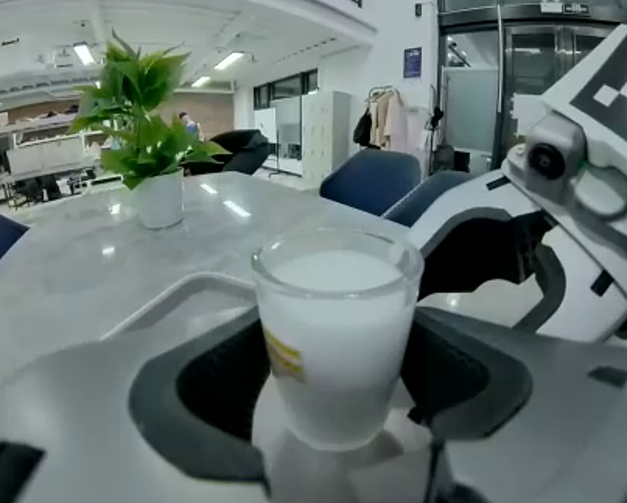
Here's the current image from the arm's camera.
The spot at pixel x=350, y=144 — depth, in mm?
About 3988 mm.
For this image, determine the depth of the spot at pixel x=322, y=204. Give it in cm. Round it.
About 51 cm.
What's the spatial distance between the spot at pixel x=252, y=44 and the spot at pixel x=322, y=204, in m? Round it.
About 4.74 m.
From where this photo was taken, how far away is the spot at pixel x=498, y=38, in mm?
About 1672 mm.
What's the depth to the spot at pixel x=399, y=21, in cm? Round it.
About 230 cm.
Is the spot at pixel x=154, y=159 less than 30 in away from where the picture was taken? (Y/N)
Y.
